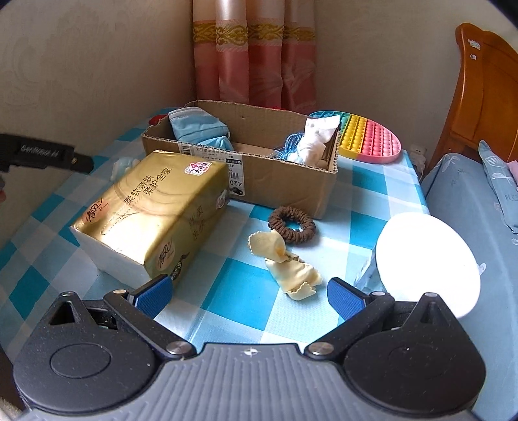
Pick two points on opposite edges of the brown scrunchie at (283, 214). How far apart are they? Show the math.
Real size ≈ 4.7 cm
Edges: (275, 209), (309, 239)
Size in the image = √((309 − 275)² + (239 − 209)²) = 45 px
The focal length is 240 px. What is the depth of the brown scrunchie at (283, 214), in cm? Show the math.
Distance from the camera = focal length × real size ÷ size in the image = 240 × 4.7 ÷ 45 = 25.1 cm
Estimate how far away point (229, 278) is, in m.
0.21
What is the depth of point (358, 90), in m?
0.89
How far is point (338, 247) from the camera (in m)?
0.23
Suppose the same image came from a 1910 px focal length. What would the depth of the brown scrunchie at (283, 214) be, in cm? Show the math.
Distance from the camera = focal length × real size ÷ size in the image = 1910 × 4.7 ÷ 45 = 199.5 cm
